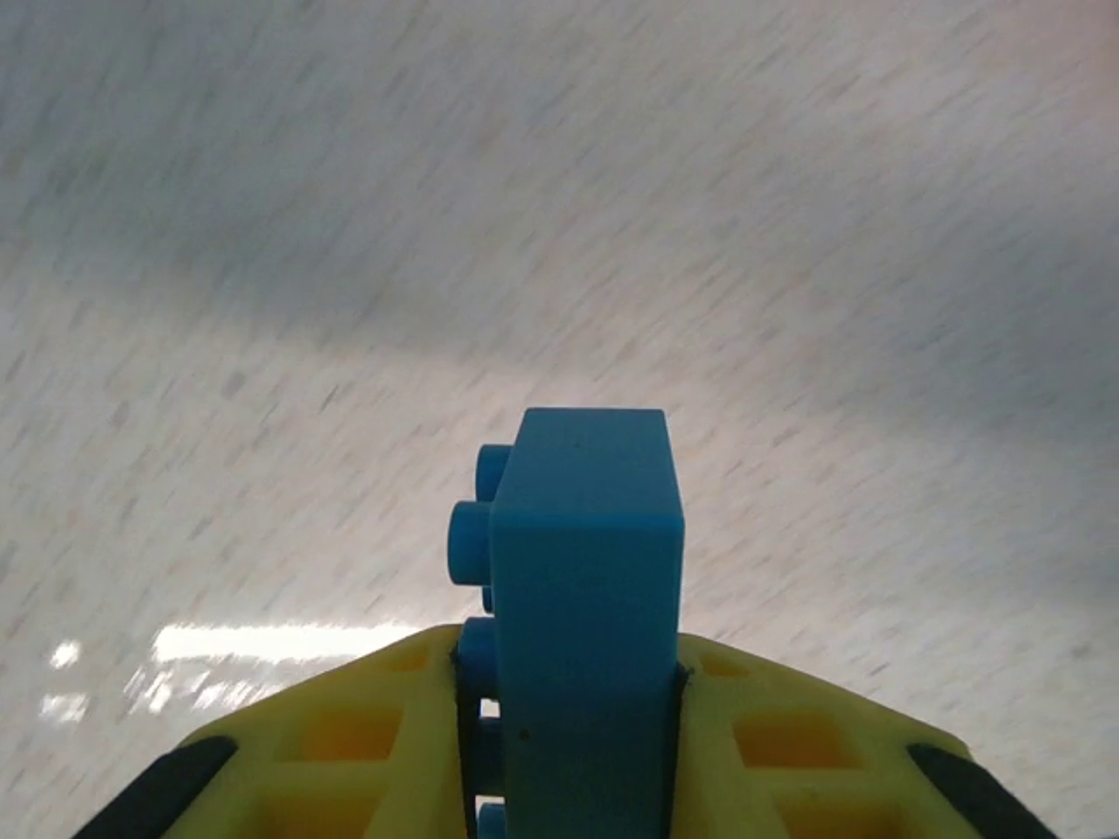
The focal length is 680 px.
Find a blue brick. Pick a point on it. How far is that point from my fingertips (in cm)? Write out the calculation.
Where the fingertips would meet: pixel (568, 668), depth: about 9.3 cm
Blue brick: pixel (588, 577), depth: about 6.7 cm
Forward = object depth - fingertip depth = 6.7 - 9.3 = -2.6 cm
Right of the fingertips: about 0.2 cm
Down from the fingertips: about -1.9 cm
Total distance = sqrt(forward^2 + right^2 + down^2) = sqrt((-2.6)^2 + 0.2^2 + (-1.9)^2) = 3.2 cm
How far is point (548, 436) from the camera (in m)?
0.08
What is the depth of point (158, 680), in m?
0.19
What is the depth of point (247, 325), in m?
0.18
